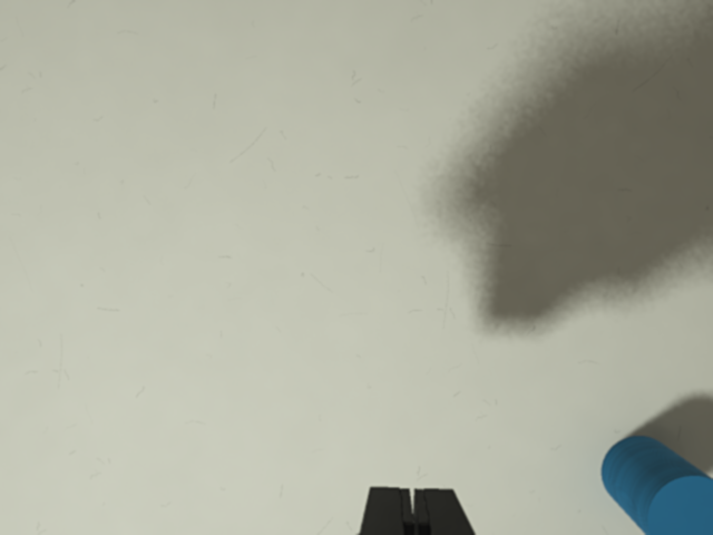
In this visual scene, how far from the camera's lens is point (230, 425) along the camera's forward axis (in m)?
0.247

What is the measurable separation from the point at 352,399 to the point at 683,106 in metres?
0.180

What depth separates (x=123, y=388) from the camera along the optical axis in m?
0.249

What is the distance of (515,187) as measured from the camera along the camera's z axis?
23.8 centimetres

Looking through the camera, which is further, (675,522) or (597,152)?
(597,152)

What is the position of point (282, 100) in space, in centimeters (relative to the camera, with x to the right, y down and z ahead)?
(-3.1, -6.9, 24.1)

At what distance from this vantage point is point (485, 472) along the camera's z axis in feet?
0.796

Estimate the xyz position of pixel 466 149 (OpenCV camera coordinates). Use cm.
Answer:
(4.5, -4.8, 23.9)

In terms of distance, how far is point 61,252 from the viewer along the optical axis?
0.248 m

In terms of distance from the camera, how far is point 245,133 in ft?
0.796

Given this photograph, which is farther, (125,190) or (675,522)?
(125,190)

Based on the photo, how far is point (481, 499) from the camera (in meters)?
0.243

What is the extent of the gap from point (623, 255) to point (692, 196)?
0.118 feet

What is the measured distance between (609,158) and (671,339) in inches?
3.06

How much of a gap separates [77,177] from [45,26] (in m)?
0.065

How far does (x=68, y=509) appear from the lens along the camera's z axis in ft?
0.825

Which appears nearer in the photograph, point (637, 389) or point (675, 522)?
point (675, 522)
